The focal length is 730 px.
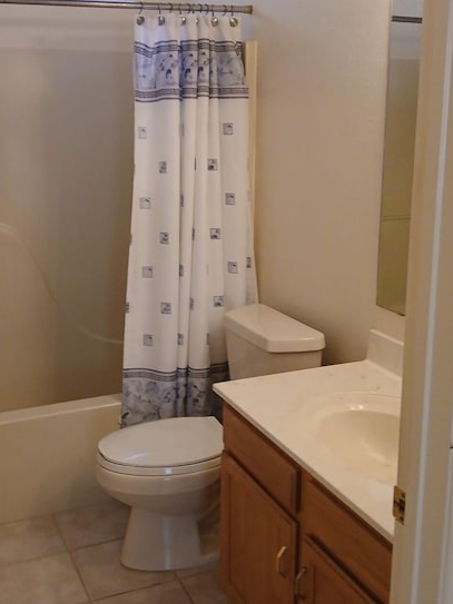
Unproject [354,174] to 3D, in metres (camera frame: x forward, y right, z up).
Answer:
(2.20, 0.39, 0.39)

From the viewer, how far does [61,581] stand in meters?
2.42

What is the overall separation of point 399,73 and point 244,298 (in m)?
1.08

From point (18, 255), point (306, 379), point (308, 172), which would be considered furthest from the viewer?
point (18, 255)

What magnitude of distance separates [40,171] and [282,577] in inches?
85.6

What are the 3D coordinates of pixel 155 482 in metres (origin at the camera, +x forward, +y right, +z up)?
(2.29, -0.22, -0.56)

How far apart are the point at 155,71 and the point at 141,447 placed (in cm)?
131

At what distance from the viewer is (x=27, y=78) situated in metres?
3.15

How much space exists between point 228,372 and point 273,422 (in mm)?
1027

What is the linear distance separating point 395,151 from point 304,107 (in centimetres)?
51

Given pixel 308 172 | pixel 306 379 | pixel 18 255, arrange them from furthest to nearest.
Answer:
pixel 18 255, pixel 308 172, pixel 306 379

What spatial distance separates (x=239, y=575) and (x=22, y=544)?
3.22 ft

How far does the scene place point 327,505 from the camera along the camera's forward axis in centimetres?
157

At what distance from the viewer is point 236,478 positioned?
1982 millimetres

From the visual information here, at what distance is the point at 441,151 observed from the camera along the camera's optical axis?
93 cm

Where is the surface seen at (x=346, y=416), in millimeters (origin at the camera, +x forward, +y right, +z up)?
(1857, 301, -287)

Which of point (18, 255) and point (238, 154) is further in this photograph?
point (18, 255)

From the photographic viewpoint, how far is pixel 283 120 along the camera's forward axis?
100 inches

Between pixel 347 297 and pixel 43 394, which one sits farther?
pixel 43 394

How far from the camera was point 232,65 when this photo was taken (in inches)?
103

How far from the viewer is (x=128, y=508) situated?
2.85 meters

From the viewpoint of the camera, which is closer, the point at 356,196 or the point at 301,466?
the point at 301,466

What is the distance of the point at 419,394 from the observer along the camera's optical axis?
40.4 inches
